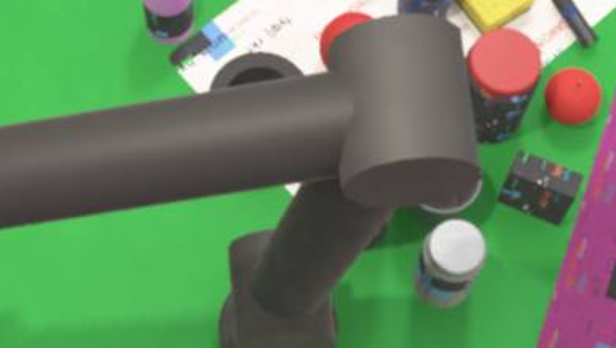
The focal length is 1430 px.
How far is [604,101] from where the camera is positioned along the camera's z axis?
1.61 metres

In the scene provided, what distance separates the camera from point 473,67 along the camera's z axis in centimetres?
146.9

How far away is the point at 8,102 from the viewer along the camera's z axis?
1.58 metres

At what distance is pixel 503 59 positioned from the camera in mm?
1472

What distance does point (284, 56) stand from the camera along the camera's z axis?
1.62 m

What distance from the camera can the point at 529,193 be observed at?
4.957ft

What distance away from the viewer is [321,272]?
1182mm

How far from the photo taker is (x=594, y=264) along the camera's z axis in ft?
7.60

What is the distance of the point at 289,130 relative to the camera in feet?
3.10
